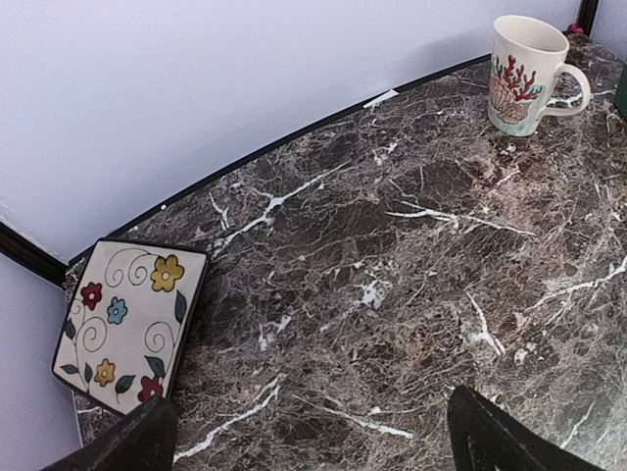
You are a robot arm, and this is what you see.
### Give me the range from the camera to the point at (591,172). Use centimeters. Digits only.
31.9

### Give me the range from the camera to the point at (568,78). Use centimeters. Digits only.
40.2

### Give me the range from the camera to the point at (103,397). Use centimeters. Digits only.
30.9

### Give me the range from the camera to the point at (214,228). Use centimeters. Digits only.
40.8

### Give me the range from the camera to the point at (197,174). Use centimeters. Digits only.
46.7

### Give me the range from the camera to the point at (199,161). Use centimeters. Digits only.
45.2

